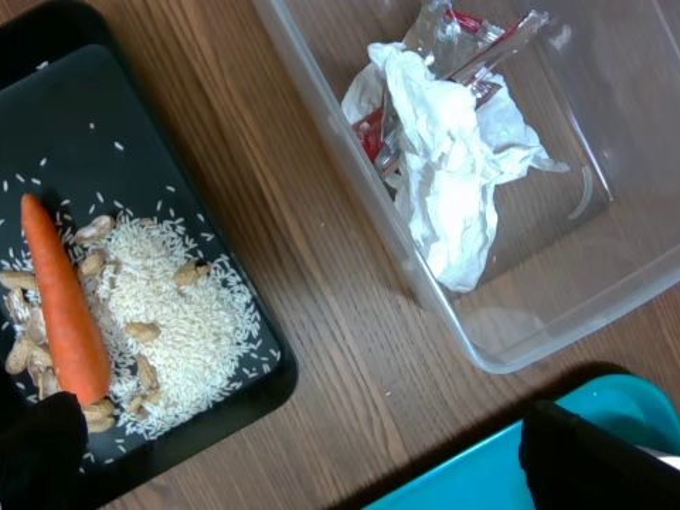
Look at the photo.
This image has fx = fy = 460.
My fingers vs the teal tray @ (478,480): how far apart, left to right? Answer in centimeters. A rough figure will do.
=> Right: 13 centimeters.
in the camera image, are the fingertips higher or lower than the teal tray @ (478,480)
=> Higher.
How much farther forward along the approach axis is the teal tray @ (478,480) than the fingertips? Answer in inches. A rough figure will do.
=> 6 inches.
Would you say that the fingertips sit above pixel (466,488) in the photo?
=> Yes.
